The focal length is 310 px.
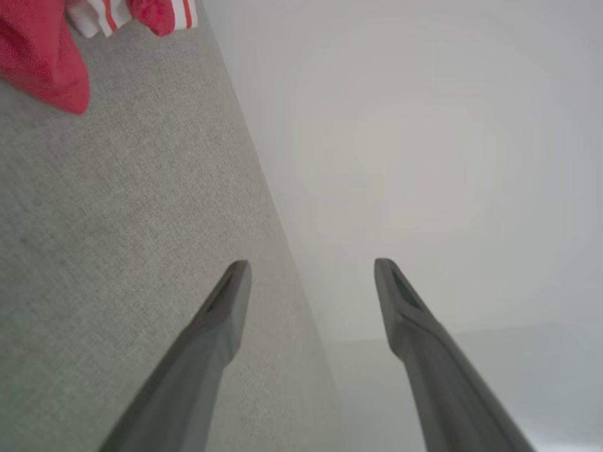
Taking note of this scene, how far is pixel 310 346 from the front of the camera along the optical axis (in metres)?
0.45

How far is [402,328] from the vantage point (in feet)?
0.25

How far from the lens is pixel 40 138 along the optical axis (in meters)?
0.13

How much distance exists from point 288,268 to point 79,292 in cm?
29.3

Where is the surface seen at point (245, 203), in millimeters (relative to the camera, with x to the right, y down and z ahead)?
(-56, -23, 313)

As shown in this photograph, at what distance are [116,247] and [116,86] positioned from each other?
0.301ft

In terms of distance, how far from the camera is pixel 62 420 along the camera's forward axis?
4.80 inches

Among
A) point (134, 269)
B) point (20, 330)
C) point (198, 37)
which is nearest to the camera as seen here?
point (20, 330)

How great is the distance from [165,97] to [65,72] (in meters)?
0.10

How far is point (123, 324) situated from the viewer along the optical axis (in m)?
0.15

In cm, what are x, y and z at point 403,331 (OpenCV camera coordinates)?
(2.6, 2.7, 7.6)

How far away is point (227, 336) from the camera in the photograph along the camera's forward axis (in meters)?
0.08

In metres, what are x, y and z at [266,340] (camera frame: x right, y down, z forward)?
(-0.034, 0.114, 0.301)

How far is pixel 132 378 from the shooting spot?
15.4 cm

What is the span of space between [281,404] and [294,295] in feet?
0.47

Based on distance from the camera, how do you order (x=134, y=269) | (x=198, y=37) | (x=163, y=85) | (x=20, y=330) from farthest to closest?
1. (x=198, y=37)
2. (x=163, y=85)
3. (x=134, y=269)
4. (x=20, y=330)

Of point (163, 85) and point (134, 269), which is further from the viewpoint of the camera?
point (163, 85)

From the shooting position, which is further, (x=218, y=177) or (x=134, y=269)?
(x=218, y=177)

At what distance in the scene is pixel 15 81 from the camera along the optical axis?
4.63 inches

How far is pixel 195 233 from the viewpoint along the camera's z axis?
0.22m

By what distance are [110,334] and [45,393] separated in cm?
3.4

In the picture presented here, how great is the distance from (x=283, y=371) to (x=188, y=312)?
0.572 ft
